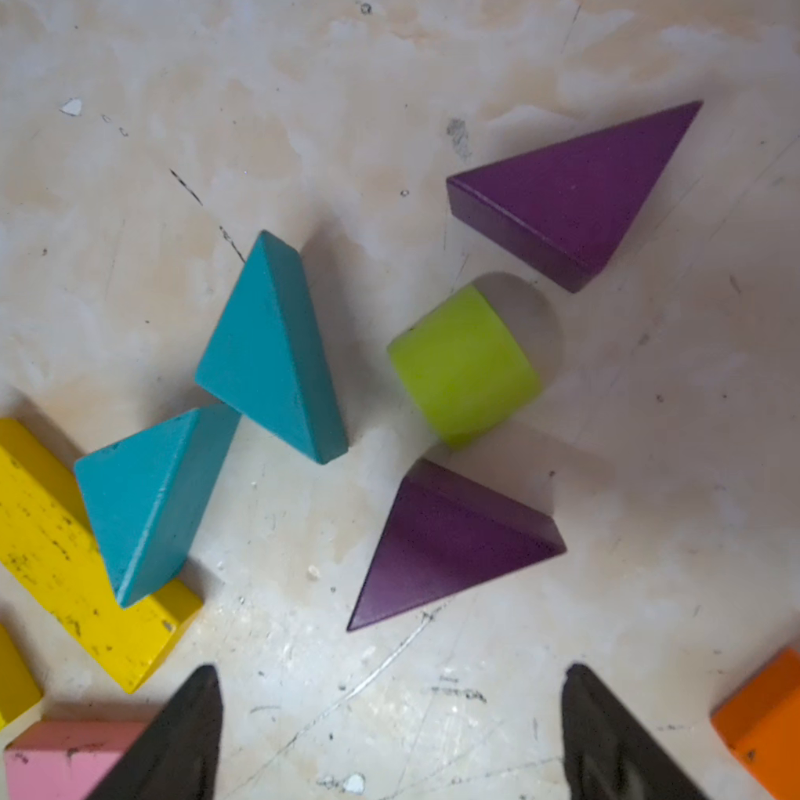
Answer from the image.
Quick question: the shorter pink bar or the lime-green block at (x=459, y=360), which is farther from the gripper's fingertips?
The shorter pink bar.
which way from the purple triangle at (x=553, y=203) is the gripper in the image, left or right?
Left.
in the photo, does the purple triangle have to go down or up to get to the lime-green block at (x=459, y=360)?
Down.
